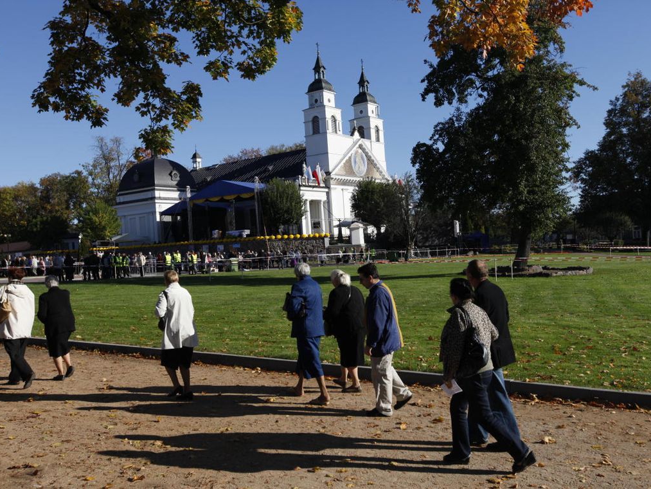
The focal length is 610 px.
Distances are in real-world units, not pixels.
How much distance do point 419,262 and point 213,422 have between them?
33.3m

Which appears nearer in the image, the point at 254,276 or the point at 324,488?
the point at 324,488

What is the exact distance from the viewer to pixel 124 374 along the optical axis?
9.78 meters

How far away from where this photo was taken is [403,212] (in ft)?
180

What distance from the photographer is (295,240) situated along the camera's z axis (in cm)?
4639

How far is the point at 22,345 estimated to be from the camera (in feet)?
29.6

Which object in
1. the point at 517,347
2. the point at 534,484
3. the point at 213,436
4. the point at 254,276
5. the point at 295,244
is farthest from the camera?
the point at 295,244

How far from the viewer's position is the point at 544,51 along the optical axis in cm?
2520

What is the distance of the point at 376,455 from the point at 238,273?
3034 centimetres

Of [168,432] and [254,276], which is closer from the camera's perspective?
[168,432]

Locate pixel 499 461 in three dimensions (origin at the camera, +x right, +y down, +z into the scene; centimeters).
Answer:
(158, 197, 551)

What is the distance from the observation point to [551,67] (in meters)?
25.2

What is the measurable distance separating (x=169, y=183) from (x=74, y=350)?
6465 cm

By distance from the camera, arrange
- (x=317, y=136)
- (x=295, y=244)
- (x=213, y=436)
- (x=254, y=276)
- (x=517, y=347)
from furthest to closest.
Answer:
(x=317, y=136) > (x=295, y=244) > (x=254, y=276) > (x=517, y=347) > (x=213, y=436)

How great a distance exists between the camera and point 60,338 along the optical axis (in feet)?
30.0

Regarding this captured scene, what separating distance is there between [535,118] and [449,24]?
16.3 m

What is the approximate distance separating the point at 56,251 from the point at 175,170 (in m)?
17.8

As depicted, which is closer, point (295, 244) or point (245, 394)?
point (245, 394)

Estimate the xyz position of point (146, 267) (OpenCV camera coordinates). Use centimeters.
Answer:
(-1253, 164, 4307)

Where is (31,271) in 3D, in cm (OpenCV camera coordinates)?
(-2146, 200, 4525)

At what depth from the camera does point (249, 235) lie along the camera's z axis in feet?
165

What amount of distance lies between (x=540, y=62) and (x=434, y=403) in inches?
836

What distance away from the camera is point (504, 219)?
31697mm
